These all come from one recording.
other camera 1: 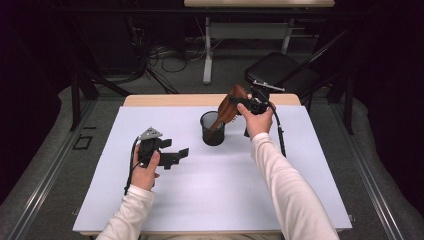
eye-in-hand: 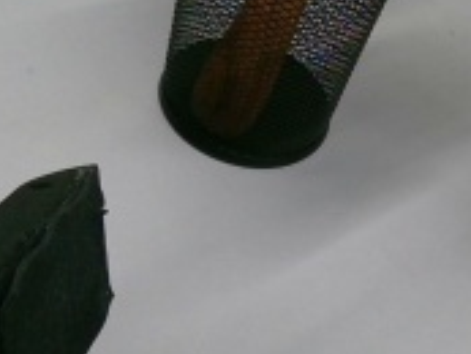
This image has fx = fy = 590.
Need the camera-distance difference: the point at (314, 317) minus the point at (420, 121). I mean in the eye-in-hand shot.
-3.6 inches
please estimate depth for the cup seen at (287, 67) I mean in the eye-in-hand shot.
8.9 inches
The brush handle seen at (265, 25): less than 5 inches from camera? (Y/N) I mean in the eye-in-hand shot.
N
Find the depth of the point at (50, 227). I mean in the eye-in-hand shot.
3.2 inches
